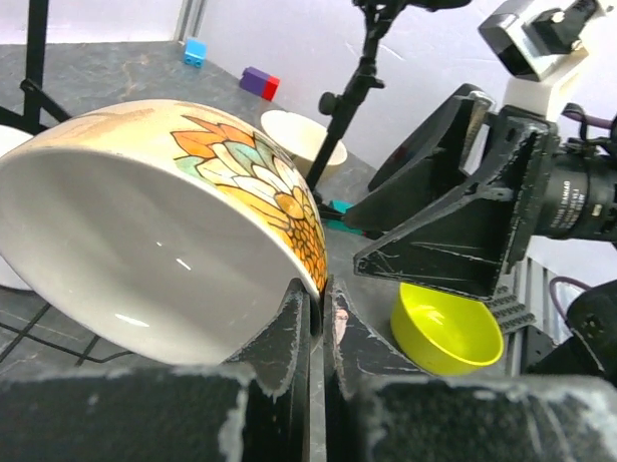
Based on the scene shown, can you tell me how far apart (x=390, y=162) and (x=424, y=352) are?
324 millimetres

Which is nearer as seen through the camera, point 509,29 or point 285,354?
point 285,354

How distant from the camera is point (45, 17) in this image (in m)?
0.291

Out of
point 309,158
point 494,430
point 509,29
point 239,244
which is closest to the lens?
point 494,430

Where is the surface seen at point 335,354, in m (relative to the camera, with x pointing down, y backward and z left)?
(0.024, -0.084, -0.005)

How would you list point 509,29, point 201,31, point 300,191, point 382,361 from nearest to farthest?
point 382,361 → point 300,191 → point 509,29 → point 201,31

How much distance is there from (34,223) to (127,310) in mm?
51

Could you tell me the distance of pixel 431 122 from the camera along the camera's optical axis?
0.567m

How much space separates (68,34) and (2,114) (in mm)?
360

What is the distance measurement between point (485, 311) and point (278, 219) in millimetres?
379

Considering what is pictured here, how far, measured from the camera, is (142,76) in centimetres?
62.7

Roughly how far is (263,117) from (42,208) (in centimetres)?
39.9

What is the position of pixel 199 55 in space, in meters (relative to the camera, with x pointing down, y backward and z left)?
(-0.290, -0.723, 0.180)

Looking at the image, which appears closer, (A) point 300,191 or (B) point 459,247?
(A) point 300,191

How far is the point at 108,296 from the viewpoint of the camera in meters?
0.185

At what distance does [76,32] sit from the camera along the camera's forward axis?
25.02 inches

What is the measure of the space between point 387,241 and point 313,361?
16.5cm

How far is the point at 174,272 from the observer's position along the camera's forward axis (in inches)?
7.65

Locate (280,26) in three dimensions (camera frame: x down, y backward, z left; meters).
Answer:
(-0.347, -0.737, 0.047)

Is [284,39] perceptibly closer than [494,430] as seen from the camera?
No

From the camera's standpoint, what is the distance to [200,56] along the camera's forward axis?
0.725 metres

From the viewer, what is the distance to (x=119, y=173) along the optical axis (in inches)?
6.77

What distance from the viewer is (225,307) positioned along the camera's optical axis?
7.57 inches
